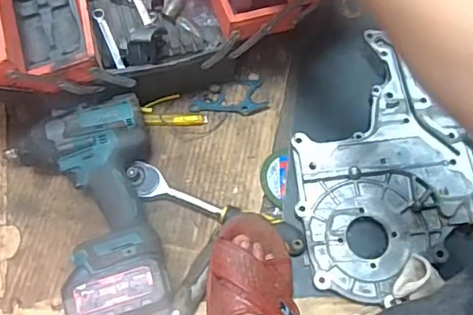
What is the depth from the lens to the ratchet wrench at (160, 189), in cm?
66.1
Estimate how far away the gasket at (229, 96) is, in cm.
74.8
